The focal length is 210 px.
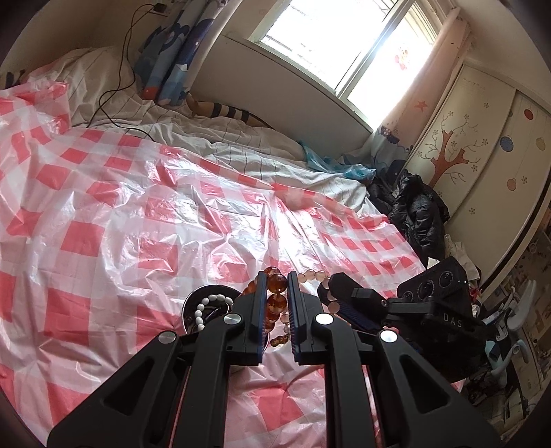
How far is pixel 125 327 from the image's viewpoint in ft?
0.527

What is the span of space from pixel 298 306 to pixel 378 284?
51.1 cm

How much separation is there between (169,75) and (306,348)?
32.48 inches

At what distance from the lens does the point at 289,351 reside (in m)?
0.238

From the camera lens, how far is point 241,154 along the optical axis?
26.45 inches

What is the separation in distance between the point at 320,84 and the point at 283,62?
0.241 m

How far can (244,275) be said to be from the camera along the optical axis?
0.321 m

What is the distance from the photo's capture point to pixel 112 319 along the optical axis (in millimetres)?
154

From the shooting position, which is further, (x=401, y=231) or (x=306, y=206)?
(x=401, y=231)

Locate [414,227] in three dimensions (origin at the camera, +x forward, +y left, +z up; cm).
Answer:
(81.7, -64.3, -1.4)

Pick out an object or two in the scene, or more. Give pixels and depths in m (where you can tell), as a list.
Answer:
- black cable (110, 94)
- black jacket (416, 210): 0.866 m
- tin (188, 307): 0.194 m
- red-and-white checked plastic sheet (137, 213): 0.289 m
- wardrobe (481, 137)

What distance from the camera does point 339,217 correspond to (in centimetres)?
73.2

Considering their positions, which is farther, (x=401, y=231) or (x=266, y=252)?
(x=401, y=231)

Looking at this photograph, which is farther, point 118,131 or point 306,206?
point 306,206

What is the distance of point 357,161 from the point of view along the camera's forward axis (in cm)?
126.3

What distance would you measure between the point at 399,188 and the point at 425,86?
843 millimetres

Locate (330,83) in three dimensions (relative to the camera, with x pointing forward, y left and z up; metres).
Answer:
(1.140, -0.370, 0.932)

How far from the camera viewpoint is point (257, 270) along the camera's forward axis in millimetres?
336
